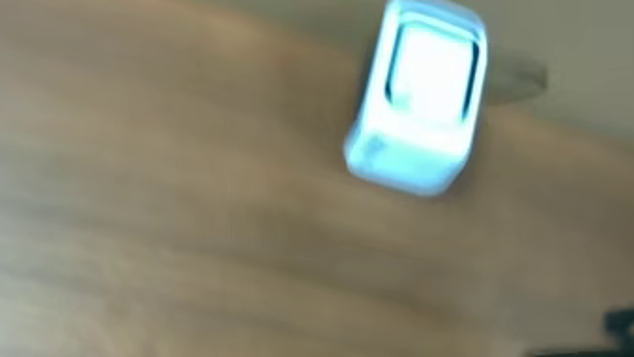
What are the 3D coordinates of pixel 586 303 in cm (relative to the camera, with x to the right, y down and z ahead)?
(22.7, 10.6, 51.3)

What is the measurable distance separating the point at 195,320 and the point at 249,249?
0.07 meters

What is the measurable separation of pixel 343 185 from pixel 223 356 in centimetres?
17.1

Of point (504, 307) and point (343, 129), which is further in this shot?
point (343, 129)

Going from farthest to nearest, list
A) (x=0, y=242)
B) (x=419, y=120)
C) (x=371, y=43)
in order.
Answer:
(x=371, y=43) > (x=419, y=120) > (x=0, y=242)

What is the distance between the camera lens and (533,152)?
0.58 m

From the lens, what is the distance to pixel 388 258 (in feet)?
1.55

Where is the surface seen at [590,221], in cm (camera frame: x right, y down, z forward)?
(24.9, 4.0, 56.1)

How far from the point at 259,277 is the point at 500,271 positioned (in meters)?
0.20

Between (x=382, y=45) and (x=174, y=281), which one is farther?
(x=382, y=45)

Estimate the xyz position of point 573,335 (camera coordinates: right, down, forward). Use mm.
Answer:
(208, 128, 493)

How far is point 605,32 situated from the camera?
0.53m

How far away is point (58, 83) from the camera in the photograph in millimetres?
461

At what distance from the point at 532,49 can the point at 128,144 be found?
14.17 inches

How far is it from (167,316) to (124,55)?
222 mm

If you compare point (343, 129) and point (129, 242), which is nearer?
point (129, 242)

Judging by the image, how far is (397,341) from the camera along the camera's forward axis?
442 millimetres

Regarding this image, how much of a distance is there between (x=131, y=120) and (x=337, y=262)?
192 millimetres

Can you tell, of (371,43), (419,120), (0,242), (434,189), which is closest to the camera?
(0,242)

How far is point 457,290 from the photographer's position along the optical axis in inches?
18.88

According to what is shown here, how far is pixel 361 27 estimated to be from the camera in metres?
0.56

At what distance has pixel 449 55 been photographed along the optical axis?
48.7cm

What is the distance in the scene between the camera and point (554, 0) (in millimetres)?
513
